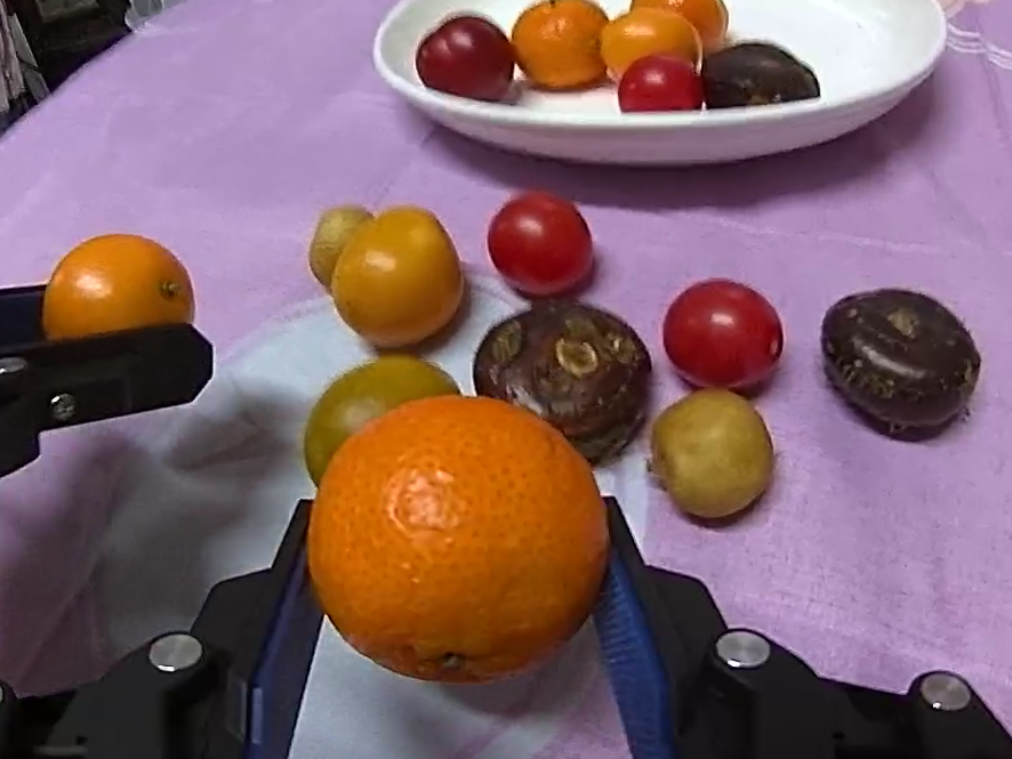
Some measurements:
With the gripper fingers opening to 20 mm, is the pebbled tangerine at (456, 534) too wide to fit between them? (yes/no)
yes
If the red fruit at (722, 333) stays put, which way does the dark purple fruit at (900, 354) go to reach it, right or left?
left
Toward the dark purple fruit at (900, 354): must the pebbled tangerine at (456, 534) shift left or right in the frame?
right
